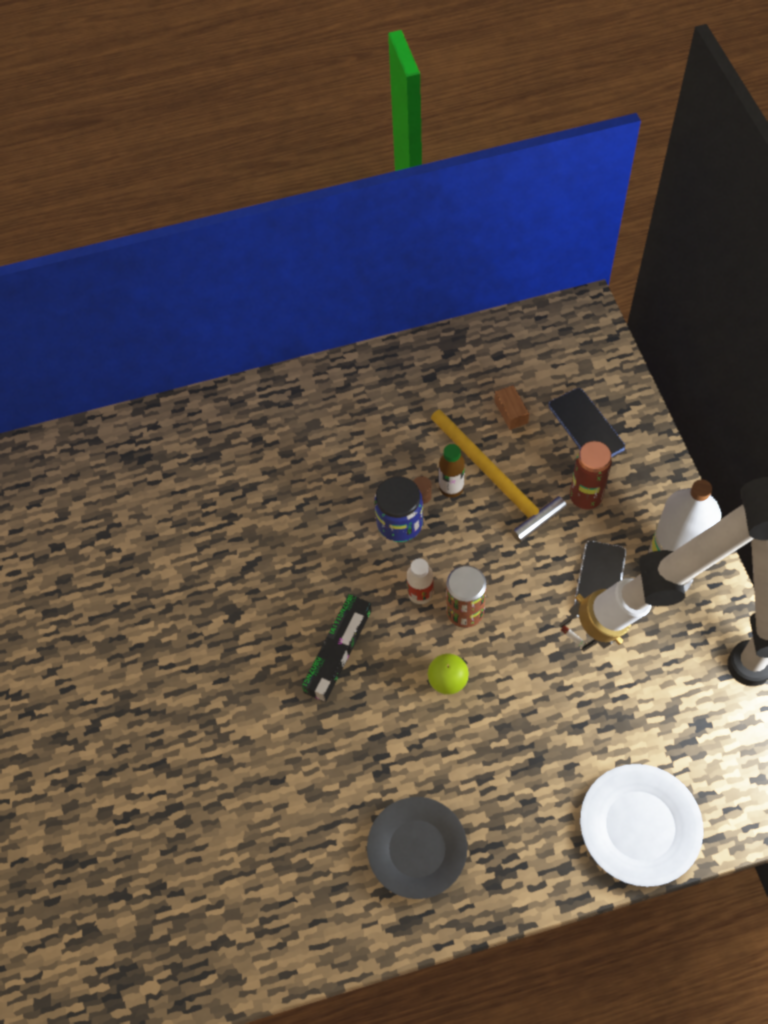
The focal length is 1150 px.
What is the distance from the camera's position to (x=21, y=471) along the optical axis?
2201mm

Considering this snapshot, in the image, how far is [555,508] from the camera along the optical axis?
2084 millimetres

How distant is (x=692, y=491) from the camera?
1.768 m

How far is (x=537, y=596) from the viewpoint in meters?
2.030

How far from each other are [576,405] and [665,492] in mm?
241

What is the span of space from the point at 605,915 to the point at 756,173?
168.7 cm

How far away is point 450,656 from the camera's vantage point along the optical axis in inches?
75.74

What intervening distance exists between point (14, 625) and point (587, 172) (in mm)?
1306

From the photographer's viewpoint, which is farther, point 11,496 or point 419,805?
point 11,496

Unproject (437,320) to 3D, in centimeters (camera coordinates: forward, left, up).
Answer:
(232.2, -10.8, 38.6)

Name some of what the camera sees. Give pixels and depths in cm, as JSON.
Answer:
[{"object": "hammer", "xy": [502, 481], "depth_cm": 211.5}, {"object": "phone", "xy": [584, 421], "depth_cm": 218.8}]

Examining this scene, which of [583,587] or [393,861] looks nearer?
[393,861]

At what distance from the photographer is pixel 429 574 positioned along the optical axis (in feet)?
6.449

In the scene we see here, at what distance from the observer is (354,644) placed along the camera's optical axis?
6.556 ft

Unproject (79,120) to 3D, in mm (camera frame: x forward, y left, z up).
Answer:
(3948, 1044, 1342)

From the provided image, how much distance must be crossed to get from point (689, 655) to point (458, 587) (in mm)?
419

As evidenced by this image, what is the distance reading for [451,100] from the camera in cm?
391.4

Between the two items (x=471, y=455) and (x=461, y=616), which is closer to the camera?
(x=461, y=616)
